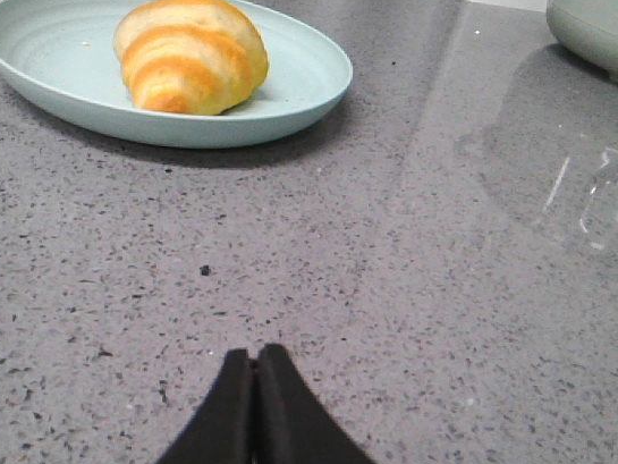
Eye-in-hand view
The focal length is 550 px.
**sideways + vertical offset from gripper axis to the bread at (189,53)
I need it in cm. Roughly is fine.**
left by 3 cm, then up by 6 cm

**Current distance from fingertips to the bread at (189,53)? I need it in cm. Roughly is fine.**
about 20 cm

